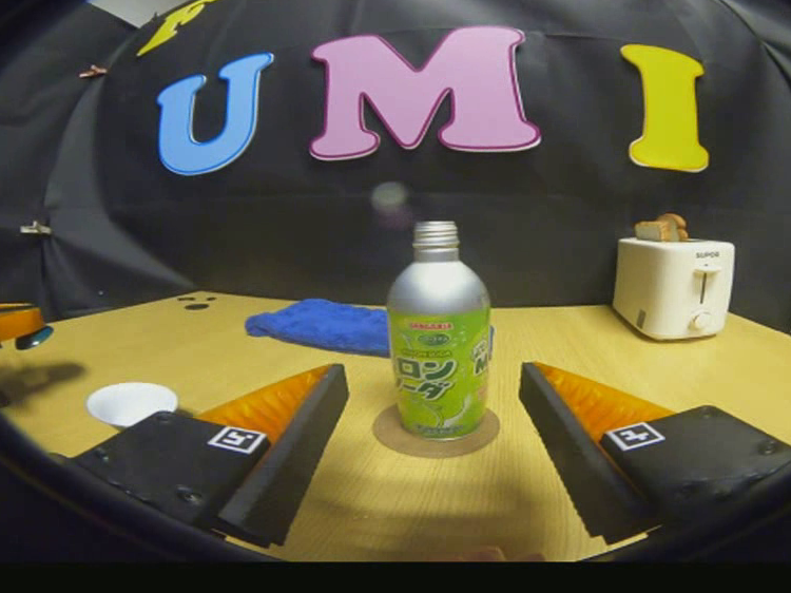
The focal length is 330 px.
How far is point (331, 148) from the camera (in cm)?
50.8
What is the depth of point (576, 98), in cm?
44.3
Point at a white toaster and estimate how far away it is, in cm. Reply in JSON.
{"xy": [674, 285], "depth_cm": 32.3}
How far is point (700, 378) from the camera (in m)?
0.24
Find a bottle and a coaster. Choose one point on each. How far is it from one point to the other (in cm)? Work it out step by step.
Bottle: at (438, 345), depth: about 18.9 cm
Coaster: at (387, 435), depth: about 21.9 cm
Difference across the image: about 10.5 cm
Depth difference = 21.9 - 18.9 = 3.0 cm
Straight-line distance = sqrt(difference across the image^2 + depth difference^2) = sqrt(10.5^2 + 3.0^2) = 10.9 cm
